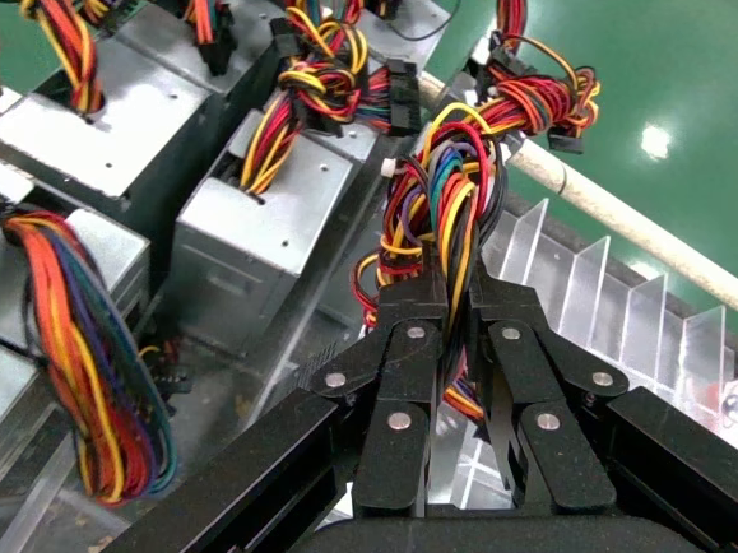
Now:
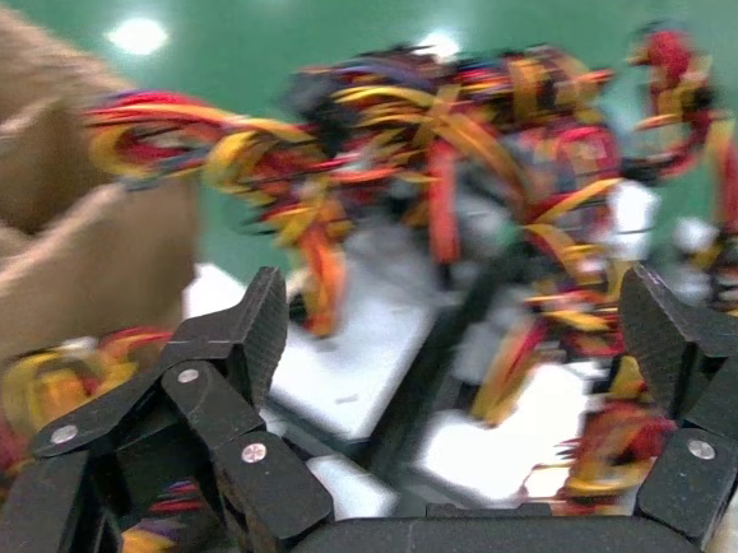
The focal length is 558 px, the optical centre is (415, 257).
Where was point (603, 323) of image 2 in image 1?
[332, 85]
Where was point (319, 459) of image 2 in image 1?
[79, 212]
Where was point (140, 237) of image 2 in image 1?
out of view
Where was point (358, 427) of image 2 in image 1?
[122, 189]
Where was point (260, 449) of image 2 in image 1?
on the gripper
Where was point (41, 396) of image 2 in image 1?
out of view
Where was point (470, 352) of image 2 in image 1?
[239, 132]
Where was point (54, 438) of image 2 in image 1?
on the gripper
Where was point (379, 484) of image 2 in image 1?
[144, 238]
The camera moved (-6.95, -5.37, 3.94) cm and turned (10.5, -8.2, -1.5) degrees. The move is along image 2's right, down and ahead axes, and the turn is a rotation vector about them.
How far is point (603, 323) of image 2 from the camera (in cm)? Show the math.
In image 1: (332, 85)
Lens distortion: small
With the camera's turn undone = (332, 85) rotated by (-10.5, 8.2, 1.5) degrees = (417, 192)
Shift in x = 417 - 603 = -186 px
Pixels from centre = 417 - 415 = 2 px
Depth = (focal length * move right - pixels from centre * move ahead) / shift = (558 * (-6.95) - 2 * 3.94) / (-186) = (-3878.1 - 7.88) / (-186) = -3885.98 / (-186) = 20.9 cm
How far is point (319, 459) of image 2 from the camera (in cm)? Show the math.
In image 1: (79, 212)
Lens distortion: small
With the camera's turn undone = (79, 212) rotated by (-10.5, 8.2, 1.5) degrees = (180, 307)
Shift in y = 307 - 459 = -152 px
Pixels from centre = 307 - 257 = 50 px
Depth = (focal length * move down - pixels from centre * move ahead) / shift = (558 * (-5.37) - 50 * 3.94) / (-152) = (-2996.46 - 197) / (-152) = -3193.46 / (-152) = 21.0 cm
